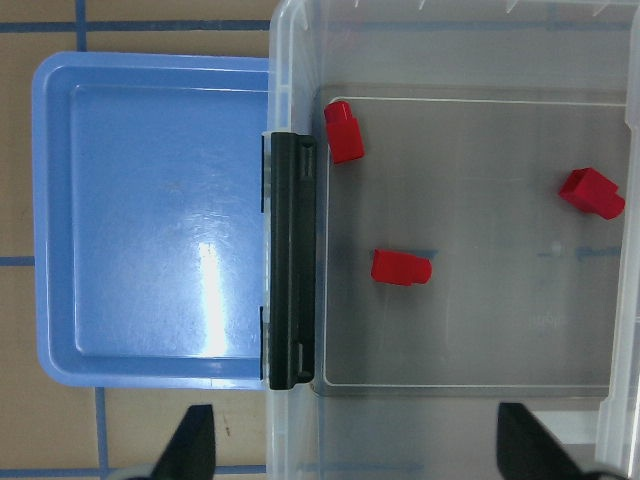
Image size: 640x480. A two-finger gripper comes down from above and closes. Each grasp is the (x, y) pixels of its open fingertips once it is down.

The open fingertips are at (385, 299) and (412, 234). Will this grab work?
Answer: Yes

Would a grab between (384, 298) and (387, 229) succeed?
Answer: Yes

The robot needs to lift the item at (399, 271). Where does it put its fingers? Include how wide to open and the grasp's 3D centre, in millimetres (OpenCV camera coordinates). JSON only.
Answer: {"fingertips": [[397, 290], [402, 240]], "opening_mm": 52, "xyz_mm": [79, 27, 486]}

